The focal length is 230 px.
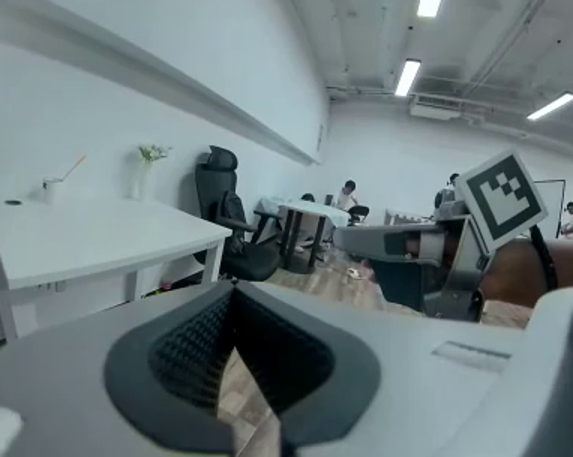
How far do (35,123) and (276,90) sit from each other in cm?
210.7

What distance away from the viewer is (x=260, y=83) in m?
1.69

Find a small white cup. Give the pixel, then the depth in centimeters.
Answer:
(50, 188), 53.9 centimeters

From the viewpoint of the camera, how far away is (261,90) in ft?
5.71

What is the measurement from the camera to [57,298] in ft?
2.50

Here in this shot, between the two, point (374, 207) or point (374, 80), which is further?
point (374, 207)

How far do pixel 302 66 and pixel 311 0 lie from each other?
2.936 feet

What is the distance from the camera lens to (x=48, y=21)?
11.81 inches

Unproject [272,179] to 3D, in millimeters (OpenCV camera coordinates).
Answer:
(-177, -647, 2951)

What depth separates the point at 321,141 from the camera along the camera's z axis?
4.86m

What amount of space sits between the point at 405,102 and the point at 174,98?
5.49 meters

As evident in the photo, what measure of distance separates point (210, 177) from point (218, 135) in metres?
0.41

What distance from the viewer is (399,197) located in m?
5.13

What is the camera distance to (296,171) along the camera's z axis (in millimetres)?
3965

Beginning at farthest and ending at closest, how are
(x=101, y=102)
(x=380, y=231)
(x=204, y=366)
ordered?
(x=101, y=102)
(x=380, y=231)
(x=204, y=366)

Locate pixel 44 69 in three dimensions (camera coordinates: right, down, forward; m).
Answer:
(-0.879, -0.544, 0.387)

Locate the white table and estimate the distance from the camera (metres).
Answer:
[104, 234], 0.559 metres

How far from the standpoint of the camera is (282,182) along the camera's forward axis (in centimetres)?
342.2

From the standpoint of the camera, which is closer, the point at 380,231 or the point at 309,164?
the point at 380,231
